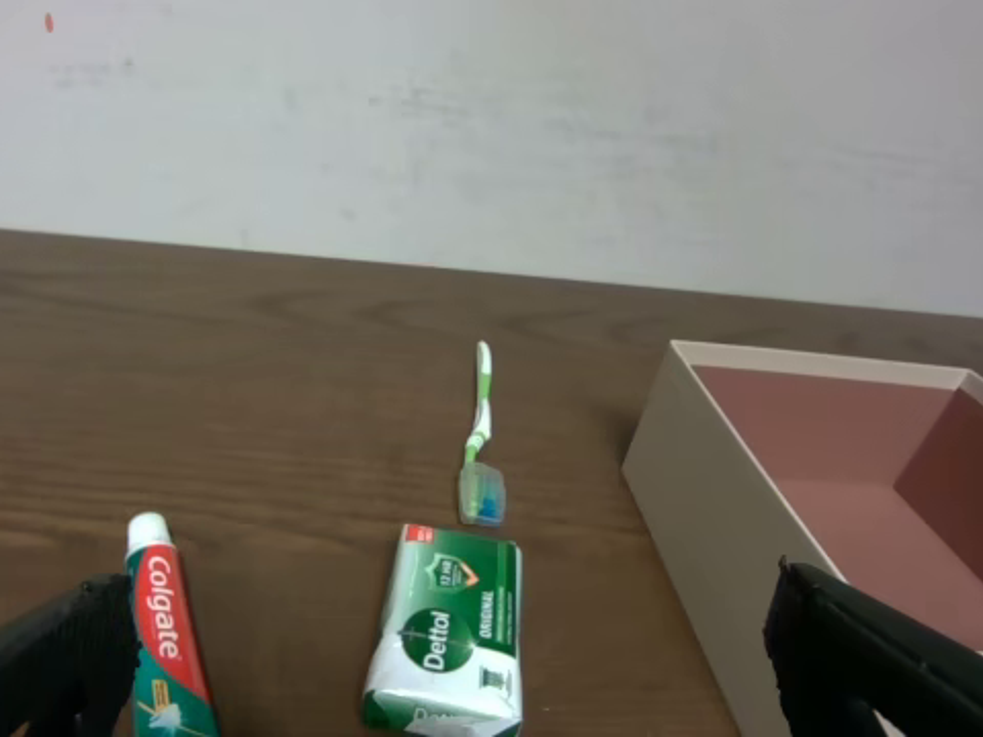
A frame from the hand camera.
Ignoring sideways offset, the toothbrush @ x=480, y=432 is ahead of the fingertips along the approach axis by 280 millimeters.
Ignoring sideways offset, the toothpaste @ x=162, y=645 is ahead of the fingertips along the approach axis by 103 millimeters.
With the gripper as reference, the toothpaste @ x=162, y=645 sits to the left.
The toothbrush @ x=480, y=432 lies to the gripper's right.
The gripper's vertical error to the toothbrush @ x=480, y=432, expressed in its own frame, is 143 millimeters down.
